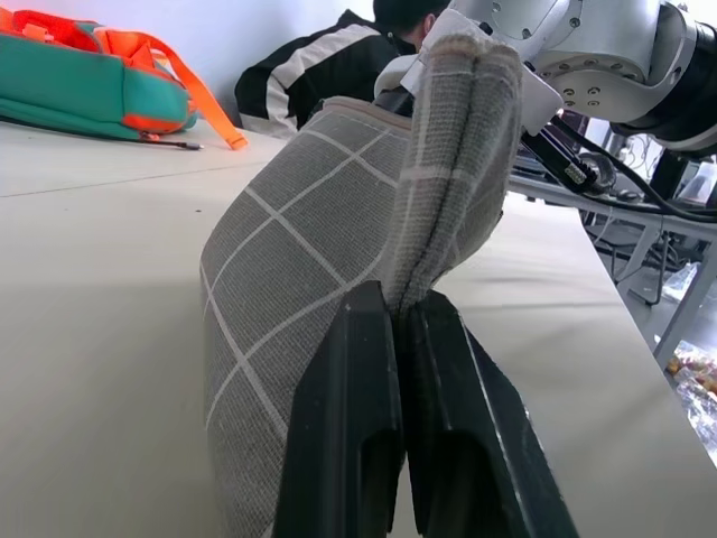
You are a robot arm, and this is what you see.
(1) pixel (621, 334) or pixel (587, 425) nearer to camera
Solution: It's pixel (587, 425).
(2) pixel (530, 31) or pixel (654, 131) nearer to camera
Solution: It's pixel (530, 31).
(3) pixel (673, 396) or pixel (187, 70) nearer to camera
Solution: It's pixel (673, 396).
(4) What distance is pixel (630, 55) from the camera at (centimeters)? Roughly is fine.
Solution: 22 cm or so.
